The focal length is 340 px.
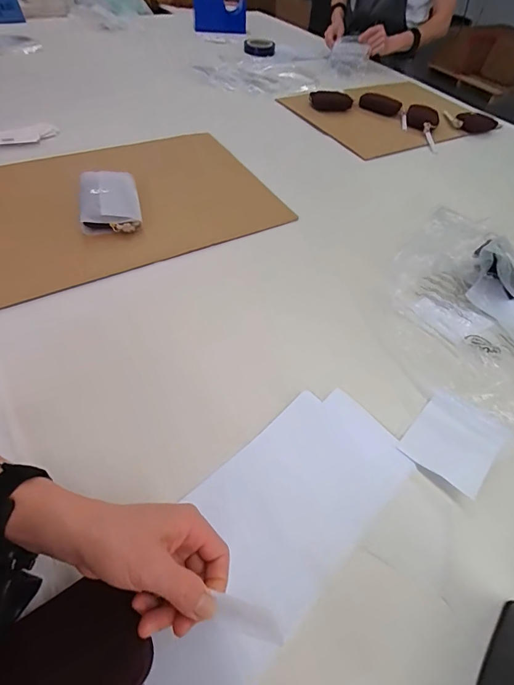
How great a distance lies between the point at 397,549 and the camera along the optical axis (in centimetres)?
33.2

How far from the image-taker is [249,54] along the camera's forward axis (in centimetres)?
113.6

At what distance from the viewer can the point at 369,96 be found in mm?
957

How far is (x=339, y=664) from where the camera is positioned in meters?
0.295

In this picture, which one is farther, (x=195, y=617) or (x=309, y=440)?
(x=309, y=440)

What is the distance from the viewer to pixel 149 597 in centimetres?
25.0

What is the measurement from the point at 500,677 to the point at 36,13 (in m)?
1.958

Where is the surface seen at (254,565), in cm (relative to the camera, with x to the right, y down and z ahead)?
(-0.3, 20.7, 31.9)

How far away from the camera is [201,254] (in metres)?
0.561

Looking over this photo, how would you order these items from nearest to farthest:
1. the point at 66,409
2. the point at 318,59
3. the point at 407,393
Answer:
the point at 407,393 → the point at 66,409 → the point at 318,59

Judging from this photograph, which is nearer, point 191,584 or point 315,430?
point 191,584

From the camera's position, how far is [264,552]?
1.069 ft

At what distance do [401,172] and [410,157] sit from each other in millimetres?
50

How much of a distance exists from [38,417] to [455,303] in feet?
2.340

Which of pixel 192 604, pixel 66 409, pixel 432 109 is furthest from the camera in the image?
pixel 432 109

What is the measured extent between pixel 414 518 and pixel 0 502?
14.45 inches

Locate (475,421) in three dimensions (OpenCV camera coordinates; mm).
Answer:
(259, 94, 408)

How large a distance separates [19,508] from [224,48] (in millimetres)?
1503

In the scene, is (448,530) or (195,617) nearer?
(195,617)

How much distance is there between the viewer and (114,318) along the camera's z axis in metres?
0.579

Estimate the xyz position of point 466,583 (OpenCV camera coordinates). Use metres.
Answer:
(0.192, 0.221, 0.315)

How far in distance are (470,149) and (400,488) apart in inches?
35.77

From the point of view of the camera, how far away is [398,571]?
321 mm
